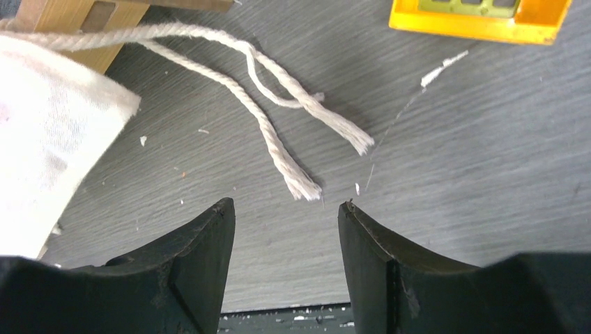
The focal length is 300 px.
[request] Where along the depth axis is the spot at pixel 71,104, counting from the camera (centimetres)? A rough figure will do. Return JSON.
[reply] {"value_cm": 12}
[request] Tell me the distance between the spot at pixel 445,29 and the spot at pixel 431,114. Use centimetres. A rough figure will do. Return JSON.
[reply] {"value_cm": 6}
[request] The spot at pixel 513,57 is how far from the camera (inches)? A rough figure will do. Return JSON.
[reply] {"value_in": 6}
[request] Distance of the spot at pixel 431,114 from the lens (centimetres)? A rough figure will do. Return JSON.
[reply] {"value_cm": 17}
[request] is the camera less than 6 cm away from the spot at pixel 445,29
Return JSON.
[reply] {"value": false}
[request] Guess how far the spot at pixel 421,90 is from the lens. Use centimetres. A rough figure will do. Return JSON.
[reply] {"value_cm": 17}
